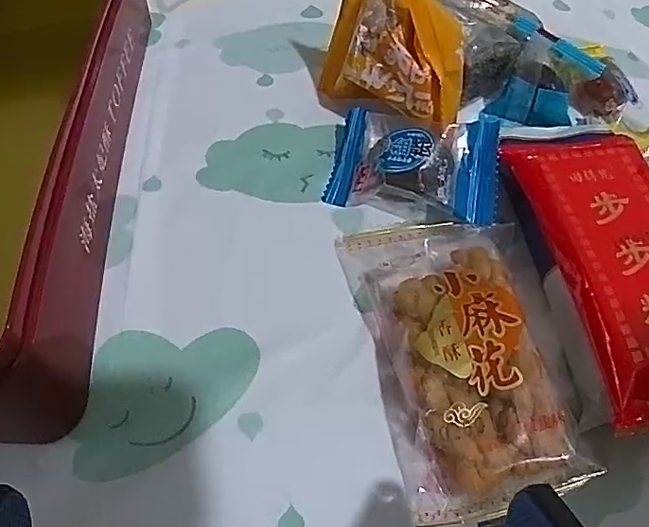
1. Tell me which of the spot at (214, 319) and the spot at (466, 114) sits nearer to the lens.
spot at (214, 319)
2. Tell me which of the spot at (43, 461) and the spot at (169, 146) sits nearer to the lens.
spot at (43, 461)
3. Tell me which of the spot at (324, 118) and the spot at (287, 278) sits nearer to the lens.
spot at (287, 278)
